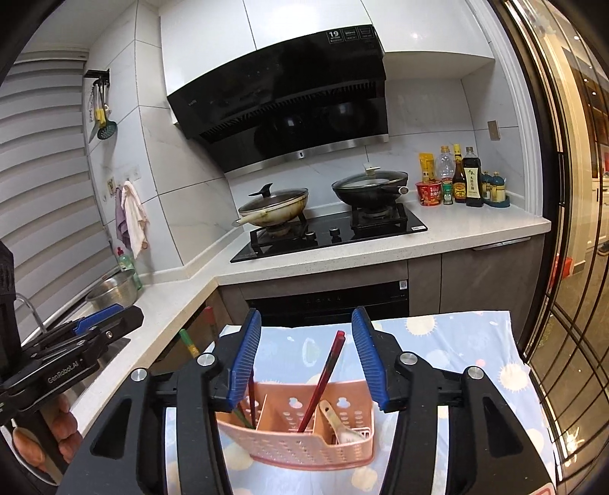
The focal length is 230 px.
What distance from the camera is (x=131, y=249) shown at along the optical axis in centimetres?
83.2

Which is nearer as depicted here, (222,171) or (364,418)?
(364,418)

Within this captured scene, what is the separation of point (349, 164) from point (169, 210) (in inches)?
34.48

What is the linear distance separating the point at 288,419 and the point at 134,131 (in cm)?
104.2

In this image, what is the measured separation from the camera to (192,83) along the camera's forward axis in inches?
27.34

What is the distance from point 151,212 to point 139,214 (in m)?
0.060

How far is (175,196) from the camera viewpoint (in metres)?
0.844

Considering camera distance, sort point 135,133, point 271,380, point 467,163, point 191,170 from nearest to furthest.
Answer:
point 271,380, point 135,133, point 467,163, point 191,170

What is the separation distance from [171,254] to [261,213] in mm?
401

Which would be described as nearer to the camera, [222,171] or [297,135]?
[297,135]

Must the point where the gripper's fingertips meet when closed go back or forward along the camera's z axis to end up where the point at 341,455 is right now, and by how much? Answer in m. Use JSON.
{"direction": "forward", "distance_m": 0.072}

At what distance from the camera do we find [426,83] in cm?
87.5

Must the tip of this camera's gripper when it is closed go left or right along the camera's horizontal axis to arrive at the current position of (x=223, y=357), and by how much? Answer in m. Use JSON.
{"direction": "left", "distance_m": 0.033}

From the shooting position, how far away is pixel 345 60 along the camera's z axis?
2.067 ft

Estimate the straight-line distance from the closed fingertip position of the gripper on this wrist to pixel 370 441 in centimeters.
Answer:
18.5

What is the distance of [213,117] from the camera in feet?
2.690

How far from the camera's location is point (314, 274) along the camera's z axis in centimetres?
76.1

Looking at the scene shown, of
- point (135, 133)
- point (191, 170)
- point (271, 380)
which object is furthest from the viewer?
point (191, 170)

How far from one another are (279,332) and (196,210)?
0.731 m

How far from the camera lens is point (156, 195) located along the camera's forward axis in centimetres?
74.5

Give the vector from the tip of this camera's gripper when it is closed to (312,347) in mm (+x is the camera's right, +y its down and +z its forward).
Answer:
(12, 151, 333)

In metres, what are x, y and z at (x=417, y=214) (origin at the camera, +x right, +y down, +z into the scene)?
(0.476, -0.178, 0.916)

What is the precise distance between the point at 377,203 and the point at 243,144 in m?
0.704

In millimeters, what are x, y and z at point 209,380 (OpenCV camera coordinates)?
(-34, 44, 70)

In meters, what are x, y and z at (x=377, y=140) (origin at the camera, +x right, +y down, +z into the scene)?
(0.349, -0.564, 1.021)

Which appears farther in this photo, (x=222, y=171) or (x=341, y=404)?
(x=222, y=171)

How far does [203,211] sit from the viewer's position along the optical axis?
1.030 meters
